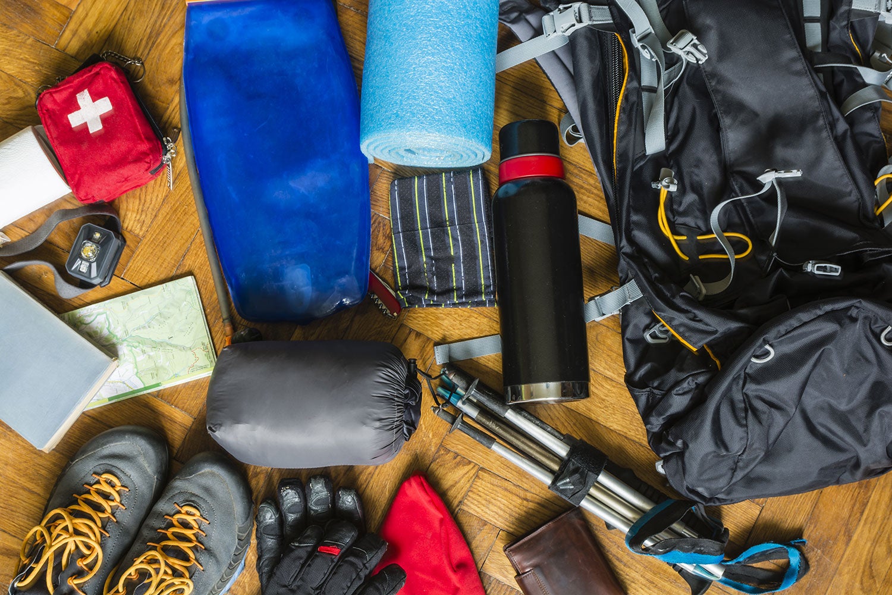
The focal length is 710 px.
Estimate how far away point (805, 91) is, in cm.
71.2
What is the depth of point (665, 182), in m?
0.73
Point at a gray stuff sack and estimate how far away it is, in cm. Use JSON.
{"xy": [312, 403], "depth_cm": 70.4}
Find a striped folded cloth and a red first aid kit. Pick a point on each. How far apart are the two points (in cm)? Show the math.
Striped folded cloth: at (443, 241), depth ≈ 84.2 cm
Red first aid kit: at (101, 133), depth ≈ 81.8 cm
Gap in the image plane ≈ 41.5 cm
Depth gap = 84.2 - 81.8 = 2.4 cm
Straight-line distance = √(gap in the image plane² + depth gap²) = √(41.5² + 2.4²) = 41.6 cm
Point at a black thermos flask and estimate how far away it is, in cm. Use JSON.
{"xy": [538, 269], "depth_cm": 75.2}
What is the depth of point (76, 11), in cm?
87.9
